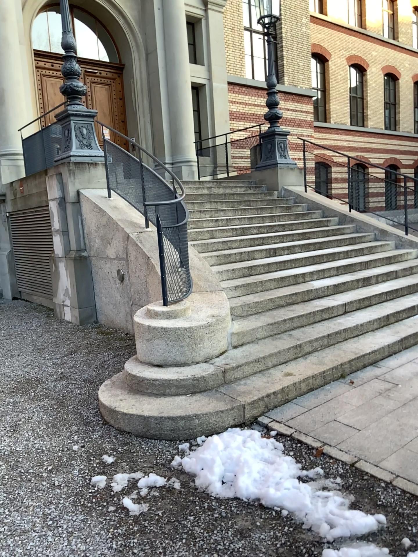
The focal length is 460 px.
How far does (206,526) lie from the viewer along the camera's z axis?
2311mm

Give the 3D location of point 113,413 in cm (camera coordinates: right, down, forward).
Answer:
(-69, 102, 334)

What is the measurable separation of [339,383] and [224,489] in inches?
68.4

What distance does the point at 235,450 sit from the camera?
288 centimetres

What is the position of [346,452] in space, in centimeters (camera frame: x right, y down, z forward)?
(87, 114, 290)

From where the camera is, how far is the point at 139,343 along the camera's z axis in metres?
3.77

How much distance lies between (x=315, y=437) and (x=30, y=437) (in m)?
1.99

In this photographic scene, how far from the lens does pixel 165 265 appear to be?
14.8 feet

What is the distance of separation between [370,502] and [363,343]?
2245 millimetres

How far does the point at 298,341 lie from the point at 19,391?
8.38 feet

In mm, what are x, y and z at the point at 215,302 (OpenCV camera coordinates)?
(69, 276, 4230)

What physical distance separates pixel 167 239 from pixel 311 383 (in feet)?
5.95

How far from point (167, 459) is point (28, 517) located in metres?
0.85

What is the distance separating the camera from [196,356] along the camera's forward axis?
3779mm

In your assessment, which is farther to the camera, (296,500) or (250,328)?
(250,328)

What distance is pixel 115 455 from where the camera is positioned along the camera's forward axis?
3.01 m

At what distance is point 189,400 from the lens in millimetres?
3369

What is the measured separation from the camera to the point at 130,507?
8.13ft

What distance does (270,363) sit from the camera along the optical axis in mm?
3967
